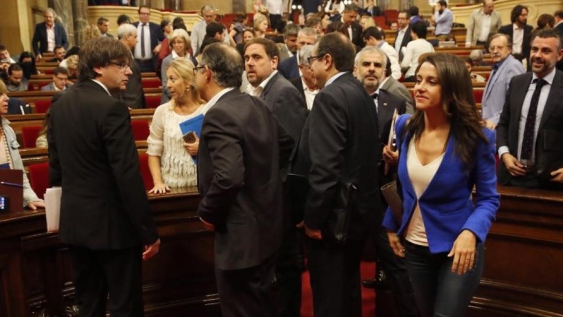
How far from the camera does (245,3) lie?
19.8 metres

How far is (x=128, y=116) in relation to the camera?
2.36 metres

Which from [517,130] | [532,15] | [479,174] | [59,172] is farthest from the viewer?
[532,15]

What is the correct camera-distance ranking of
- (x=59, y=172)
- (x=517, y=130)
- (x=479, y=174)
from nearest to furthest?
(x=479, y=174) < (x=59, y=172) < (x=517, y=130)

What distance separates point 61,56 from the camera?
10156 mm

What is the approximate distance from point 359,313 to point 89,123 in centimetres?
151

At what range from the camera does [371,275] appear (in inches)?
159

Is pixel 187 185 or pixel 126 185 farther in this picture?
pixel 187 185

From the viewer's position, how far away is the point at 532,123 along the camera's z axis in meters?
3.06

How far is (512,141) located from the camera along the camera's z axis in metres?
3.16

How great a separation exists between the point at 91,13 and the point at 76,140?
43.6 feet

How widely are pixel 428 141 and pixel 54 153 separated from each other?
158cm

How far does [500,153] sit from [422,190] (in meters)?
1.28

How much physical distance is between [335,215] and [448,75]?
0.79 metres

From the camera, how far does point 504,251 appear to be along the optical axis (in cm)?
291

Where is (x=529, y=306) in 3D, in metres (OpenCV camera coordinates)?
(1.23, 0.73, 2.84)

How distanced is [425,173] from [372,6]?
14.2 m

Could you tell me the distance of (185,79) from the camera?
315cm

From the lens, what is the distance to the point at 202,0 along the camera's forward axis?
19.7 m

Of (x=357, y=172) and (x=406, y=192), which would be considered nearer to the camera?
(x=406, y=192)

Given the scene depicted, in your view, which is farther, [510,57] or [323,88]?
[510,57]

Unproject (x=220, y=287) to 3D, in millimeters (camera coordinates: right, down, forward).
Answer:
(-251, 532, 2373)

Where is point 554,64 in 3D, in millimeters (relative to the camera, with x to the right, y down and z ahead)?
(1476, -509, 3107)
